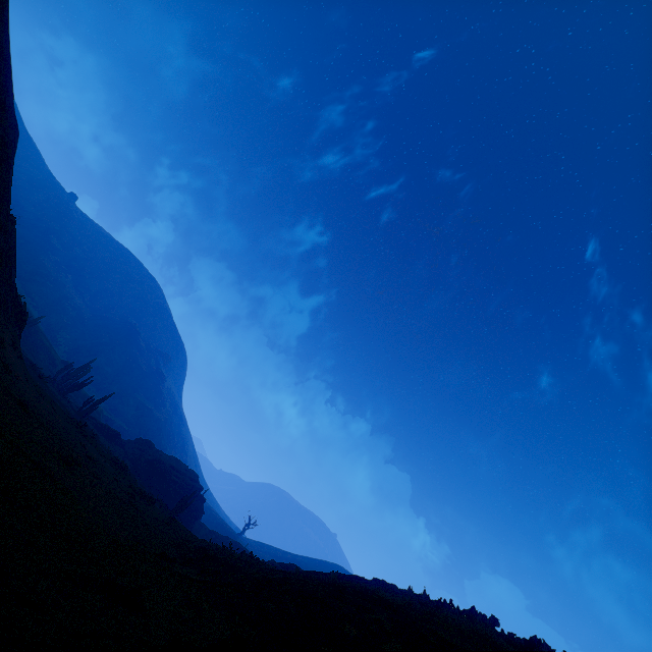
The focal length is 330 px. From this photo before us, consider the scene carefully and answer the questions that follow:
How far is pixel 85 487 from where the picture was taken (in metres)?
9.66

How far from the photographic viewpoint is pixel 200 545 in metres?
13.5

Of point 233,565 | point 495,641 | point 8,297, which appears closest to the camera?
point 495,641

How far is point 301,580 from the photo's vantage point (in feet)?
28.4

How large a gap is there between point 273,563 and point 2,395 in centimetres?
2433

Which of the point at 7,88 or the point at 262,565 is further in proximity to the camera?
the point at 7,88

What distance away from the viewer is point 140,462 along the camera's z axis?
138ft

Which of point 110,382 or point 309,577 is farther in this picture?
point 110,382

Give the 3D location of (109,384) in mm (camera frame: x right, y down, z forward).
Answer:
(-49141, 13297, 74000)

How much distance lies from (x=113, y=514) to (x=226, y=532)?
76.8m

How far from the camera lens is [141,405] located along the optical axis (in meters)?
76.8

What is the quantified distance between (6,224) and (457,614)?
26585 millimetres

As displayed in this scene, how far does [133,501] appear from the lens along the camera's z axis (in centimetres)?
1515

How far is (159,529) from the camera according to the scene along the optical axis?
14.4m

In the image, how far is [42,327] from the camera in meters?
66.8

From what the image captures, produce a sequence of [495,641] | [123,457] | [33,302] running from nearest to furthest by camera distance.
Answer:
[495,641]
[123,457]
[33,302]

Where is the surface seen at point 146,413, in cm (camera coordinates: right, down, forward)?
(-4264, 2066, 7731)

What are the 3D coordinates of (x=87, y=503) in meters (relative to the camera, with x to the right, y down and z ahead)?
(-6.12, 4.55, 8.35)

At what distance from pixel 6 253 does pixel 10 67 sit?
333 inches

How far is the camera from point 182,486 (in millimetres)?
43250

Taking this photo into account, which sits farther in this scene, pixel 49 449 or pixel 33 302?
pixel 33 302

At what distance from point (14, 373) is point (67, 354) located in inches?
2615

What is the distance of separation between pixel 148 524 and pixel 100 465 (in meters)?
5.13
